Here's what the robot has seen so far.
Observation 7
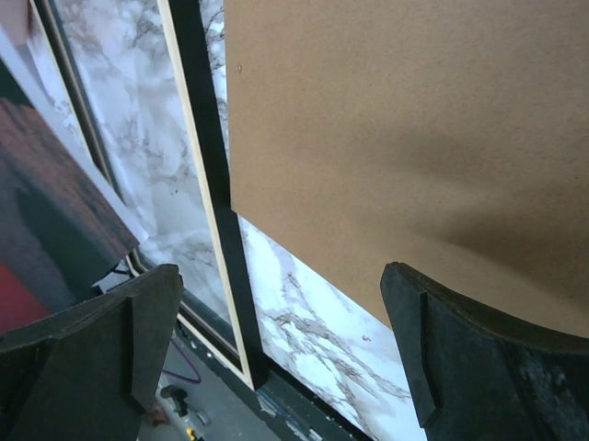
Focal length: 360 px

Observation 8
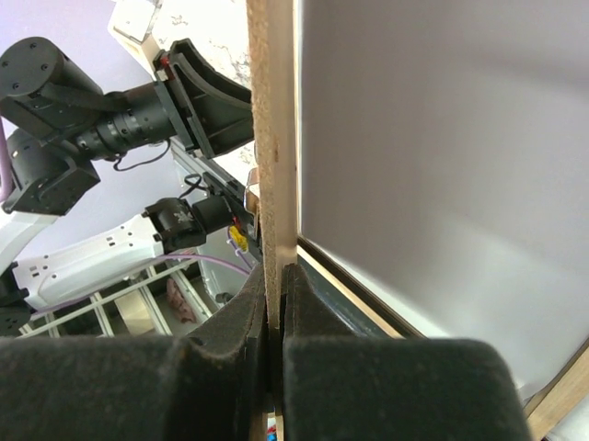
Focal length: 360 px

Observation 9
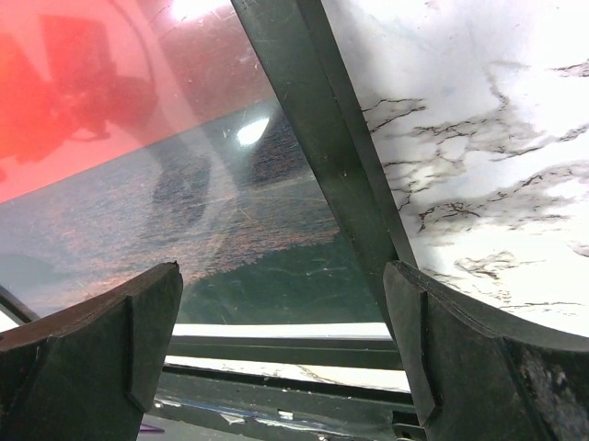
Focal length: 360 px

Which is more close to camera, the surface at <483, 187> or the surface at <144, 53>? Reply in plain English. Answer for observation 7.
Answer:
The surface at <483, 187> is the nearer one.
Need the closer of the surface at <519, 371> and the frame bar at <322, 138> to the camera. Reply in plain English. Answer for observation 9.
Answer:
Closer: the surface at <519, 371>
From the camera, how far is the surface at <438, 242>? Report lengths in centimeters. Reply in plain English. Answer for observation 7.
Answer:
That's 16.7 cm.
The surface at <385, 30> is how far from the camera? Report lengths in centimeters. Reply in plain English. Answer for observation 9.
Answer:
That's 11.9 cm.
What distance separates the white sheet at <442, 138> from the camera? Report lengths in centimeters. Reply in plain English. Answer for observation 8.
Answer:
25.9 cm from the camera.
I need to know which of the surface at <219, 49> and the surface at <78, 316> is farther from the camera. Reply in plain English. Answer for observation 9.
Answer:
The surface at <219, 49> is further away.
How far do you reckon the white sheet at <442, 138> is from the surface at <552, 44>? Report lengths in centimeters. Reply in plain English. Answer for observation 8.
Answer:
roughly 8.6 cm
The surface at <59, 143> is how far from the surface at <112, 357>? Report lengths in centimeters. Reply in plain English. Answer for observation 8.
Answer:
About 37.8 cm.
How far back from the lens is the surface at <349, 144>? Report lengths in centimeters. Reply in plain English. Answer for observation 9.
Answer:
I'd say 13.5 cm.
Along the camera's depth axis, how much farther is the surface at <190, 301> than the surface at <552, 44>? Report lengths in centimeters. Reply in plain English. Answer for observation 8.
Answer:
My estimate is 270.5 cm.
